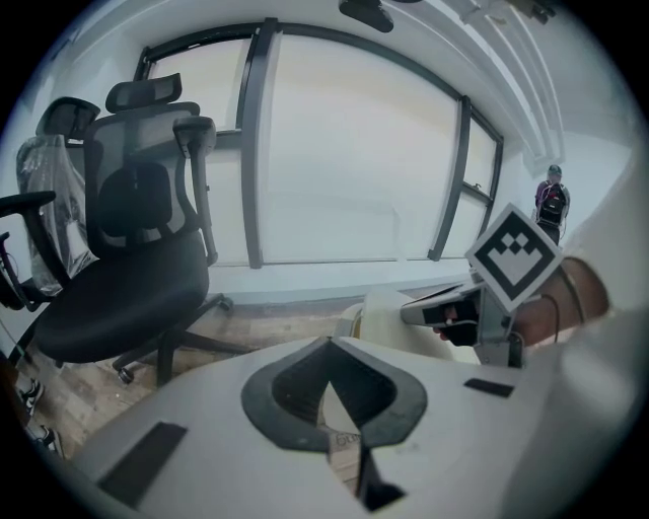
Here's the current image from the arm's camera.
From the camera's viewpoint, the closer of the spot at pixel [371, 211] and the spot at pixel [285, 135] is the spot at pixel [285, 135].
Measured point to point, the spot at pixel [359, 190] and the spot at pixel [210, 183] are 982 mm apart.
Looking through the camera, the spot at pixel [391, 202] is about 1102 mm away.
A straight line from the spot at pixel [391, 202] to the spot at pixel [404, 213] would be 164 mm long.
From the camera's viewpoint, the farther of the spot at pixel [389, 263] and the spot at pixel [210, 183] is the spot at pixel [389, 263].
